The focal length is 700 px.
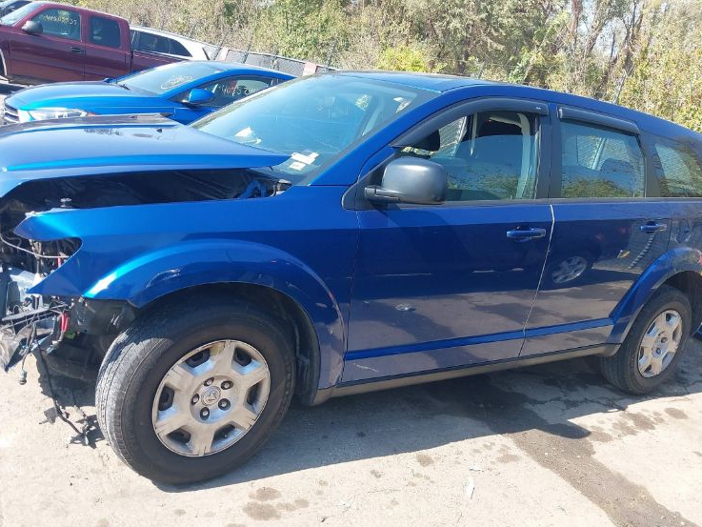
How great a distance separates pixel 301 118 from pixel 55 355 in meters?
1.74

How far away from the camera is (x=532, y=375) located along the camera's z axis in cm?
492

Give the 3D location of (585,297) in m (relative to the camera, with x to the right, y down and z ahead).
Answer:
(1.39, 0.20, 4.13)

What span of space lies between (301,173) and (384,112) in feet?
2.02

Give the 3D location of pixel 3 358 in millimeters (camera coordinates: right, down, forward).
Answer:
(-1394, 382, 2826)

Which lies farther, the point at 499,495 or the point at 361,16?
the point at 361,16

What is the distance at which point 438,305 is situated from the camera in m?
3.52

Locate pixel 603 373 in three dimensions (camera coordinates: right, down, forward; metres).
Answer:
(1.76, 0.76, 4.84)

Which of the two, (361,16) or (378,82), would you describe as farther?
(361,16)

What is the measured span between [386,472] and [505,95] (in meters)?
2.08

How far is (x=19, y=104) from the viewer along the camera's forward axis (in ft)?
24.5

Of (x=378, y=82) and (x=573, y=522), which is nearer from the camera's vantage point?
(x=573, y=522)

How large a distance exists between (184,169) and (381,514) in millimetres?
1743

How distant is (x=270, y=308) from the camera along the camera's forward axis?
3176 millimetres

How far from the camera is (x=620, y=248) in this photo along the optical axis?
165 inches

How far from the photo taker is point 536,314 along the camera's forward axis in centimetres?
395

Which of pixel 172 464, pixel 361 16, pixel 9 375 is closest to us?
pixel 172 464

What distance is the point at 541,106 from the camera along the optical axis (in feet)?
12.9

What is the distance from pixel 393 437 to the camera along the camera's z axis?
377cm

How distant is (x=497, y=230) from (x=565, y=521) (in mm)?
1450

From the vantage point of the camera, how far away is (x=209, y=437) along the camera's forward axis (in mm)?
3041

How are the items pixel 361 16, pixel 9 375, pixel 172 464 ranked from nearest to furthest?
pixel 172 464 < pixel 9 375 < pixel 361 16

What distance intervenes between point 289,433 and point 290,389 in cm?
50
